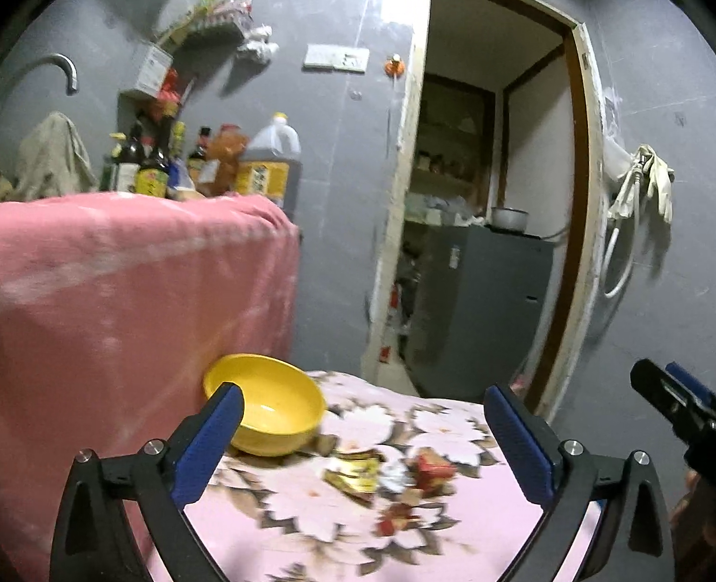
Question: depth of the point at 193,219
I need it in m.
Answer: 0.189 m.

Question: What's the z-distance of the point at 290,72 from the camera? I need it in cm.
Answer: 61.2 cm.

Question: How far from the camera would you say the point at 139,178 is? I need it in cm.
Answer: 44.8 cm.

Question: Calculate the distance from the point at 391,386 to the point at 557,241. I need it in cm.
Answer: 112.5 cm.

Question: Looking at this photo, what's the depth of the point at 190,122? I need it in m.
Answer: 0.623 m.

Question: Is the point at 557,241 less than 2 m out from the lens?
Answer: Yes.

